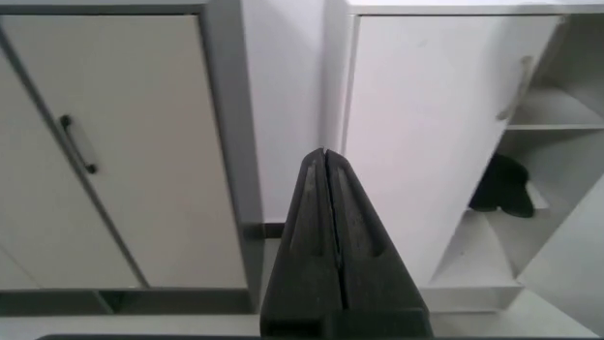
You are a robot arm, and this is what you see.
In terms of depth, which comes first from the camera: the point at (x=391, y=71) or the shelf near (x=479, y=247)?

The point at (x=391, y=71)

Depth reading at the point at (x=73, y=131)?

Approximately 47.9 cm

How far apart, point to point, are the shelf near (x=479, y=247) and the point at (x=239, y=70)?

Approximately 77.3 cm

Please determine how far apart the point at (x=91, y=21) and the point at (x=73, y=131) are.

Approximately 18.2 cm

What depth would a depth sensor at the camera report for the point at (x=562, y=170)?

Approximately 67.6 cm

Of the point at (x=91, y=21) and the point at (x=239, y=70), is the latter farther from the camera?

Yes

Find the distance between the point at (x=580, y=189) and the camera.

Approximately 63.1 cm

